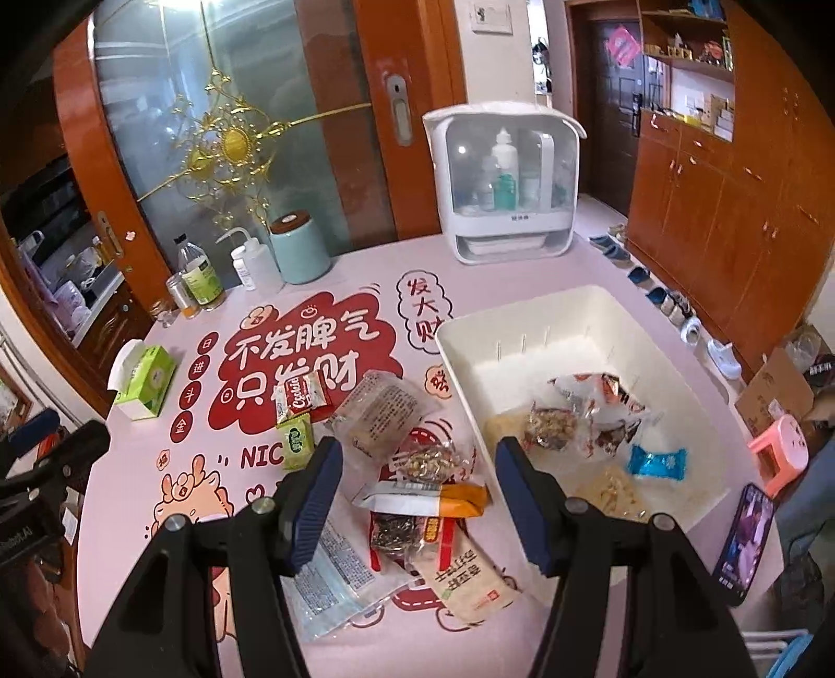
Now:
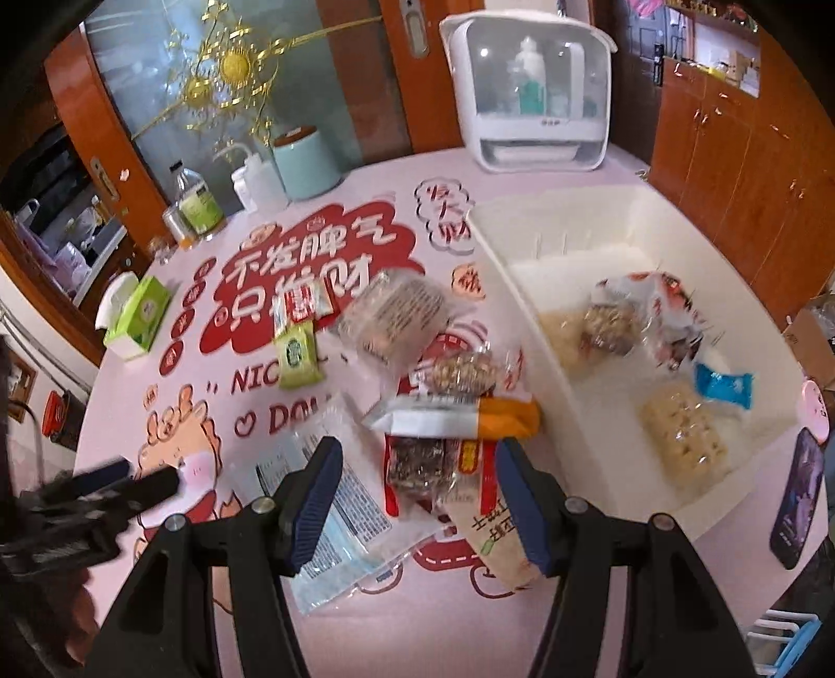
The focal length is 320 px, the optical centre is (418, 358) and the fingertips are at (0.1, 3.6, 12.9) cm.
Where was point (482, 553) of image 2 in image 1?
[444, 598]
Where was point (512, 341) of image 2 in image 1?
[469, 438]
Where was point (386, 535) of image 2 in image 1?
[371, 584]
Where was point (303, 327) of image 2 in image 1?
[302, 417]
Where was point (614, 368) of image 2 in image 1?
[553, 457]
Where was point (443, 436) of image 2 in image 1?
[413, 514]
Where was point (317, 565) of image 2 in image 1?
[320, 605]
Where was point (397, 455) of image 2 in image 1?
[379, 527]
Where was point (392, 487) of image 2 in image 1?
[375, 550]
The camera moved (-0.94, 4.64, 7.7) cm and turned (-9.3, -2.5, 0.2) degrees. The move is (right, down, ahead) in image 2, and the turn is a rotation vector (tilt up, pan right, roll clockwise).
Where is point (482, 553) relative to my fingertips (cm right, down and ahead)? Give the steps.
Same point in image 1: (444, 598)
Lens distortion: too large to triangulate
Estimated depth: about 18.8 cm
Right of the camera: about 4.5 cm
Down from the camera: about 13.5 cm
Offset = (right, down, depth) - fingertips = (4.5, 13.5, 18.8) - (0.1, 3.6, 12.9) = (4.4, 9.9, 5.9) cm
Between the fingers? no
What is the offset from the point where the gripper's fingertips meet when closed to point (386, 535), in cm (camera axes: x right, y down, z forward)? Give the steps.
Same point in image 1: (371, 584)
Lens distortion: too large to triangulate
Estimated depth: about 19.4 cm
Right of the camera: about -2.2 cm
Down from the camera: about 12.1 cm
Offset = (right, down, depth) - fingertips = (-2.2, 12.1, 19.4) - (0.1, 3.6, 12.9) = (-2.3, 8.5, 6.5) cm
Between the fingers? no
